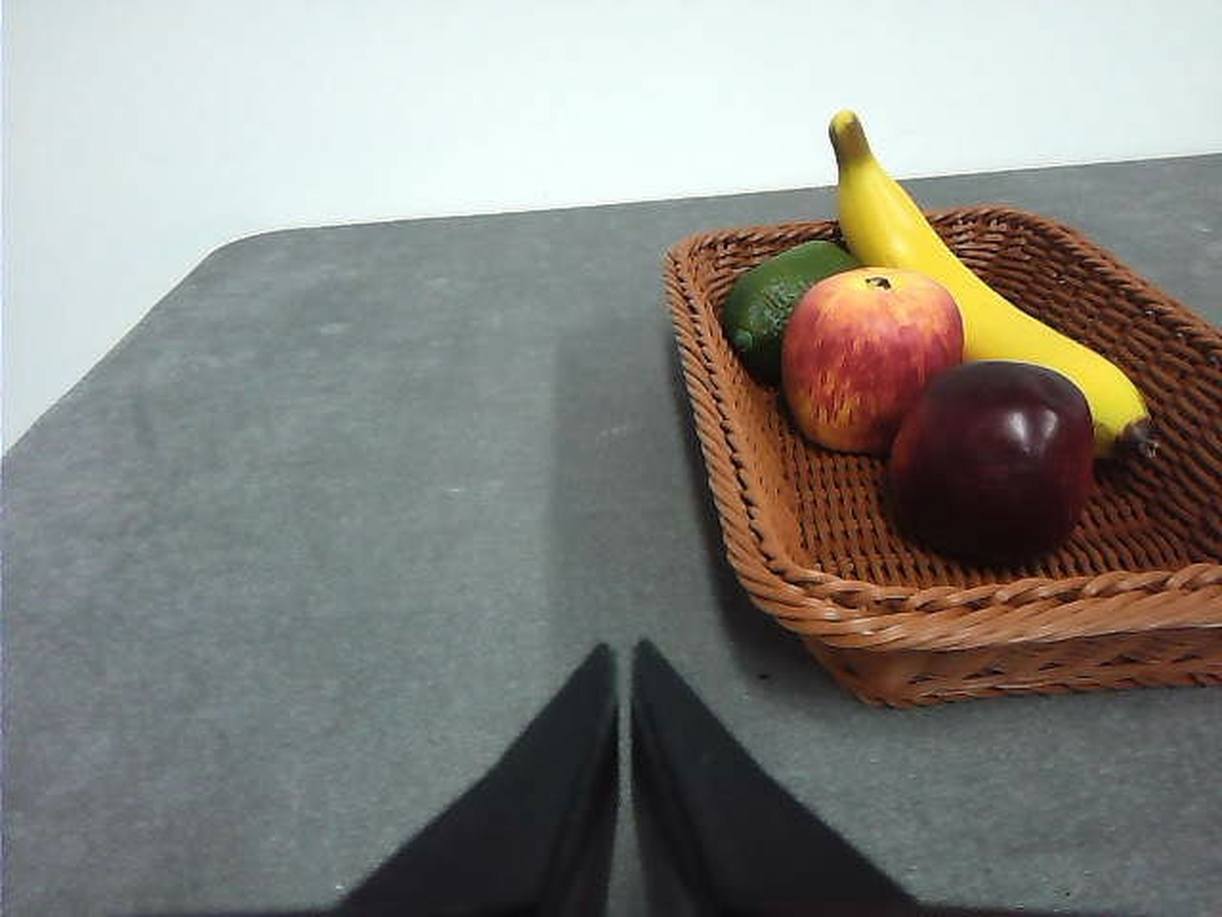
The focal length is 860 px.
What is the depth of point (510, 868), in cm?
7.2
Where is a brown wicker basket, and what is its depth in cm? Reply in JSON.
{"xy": [909, 625], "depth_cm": 20.7}
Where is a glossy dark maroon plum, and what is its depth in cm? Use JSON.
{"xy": [990, 472], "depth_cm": 26.5}
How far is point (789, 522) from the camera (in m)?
0.307
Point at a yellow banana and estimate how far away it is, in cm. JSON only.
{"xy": [888, 234], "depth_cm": 39.3}
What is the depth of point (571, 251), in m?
0.621
